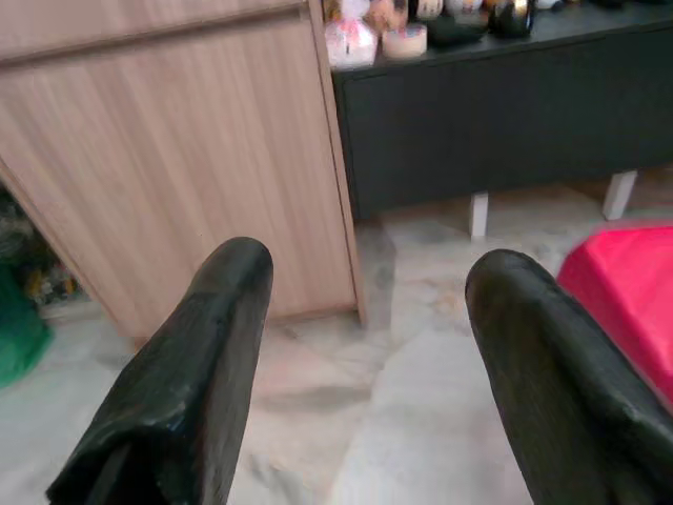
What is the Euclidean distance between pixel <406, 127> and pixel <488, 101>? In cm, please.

distance from pixel <406, 127> to pixel <488, 101> is roughly 18.1 centimetres

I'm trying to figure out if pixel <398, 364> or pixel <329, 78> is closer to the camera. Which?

Out of pixel <398, 364> and pixel <329, 78>, closest to the camera is pixel <329, 78>.

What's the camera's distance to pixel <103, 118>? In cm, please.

The camera sees pixel <103, 118> at a depth of 68.0 centimetres.

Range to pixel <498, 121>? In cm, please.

As far as I can tell, pixel <498, 121> is 93.6 centimetres from the camera.

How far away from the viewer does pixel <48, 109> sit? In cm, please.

The distance from the camera to pixel <48, 109> comes out to 66.4 centimetres.

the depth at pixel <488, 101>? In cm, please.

Pixel <488, 101> sits 90.7 centimetres from the camera.

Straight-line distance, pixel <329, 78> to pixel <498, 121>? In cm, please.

Measured in 3D, the distance from pixel <329, 78> to pixel <498, 121> is 44.7 centimetres.

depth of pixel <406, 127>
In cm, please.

The distance from the camera to pixel <406, 127> comes out to 92.4 centimetres.

